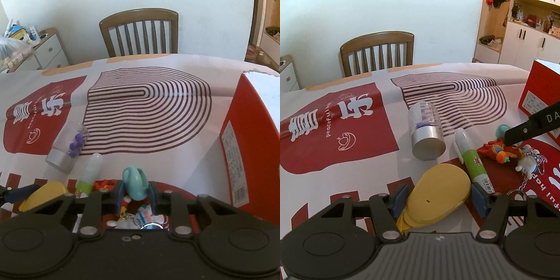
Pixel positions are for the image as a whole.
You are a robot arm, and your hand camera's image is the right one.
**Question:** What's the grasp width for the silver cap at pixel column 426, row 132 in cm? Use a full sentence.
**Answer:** The breadth of the silver cap at pixel column 426, row 132 is about 3.5 centimeters.

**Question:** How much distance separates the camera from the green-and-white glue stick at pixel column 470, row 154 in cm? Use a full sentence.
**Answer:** Relative to the camera, the green-and-white glue stick at pixel column 470, row 154 sits at a depth of 18.9 centimeters.

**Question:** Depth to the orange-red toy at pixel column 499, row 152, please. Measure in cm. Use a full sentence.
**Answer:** The z-distance from the camera to the orange-red toy at pixel column 499, row 152 is 19.0 centimeters.

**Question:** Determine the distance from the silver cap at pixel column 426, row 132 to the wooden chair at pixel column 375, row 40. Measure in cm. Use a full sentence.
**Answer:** The real-world distance between the silver cap at pixel column 426, row 132 and the wooden chair at pixel column 375, row 40 is approximately 92.2 centimeters.

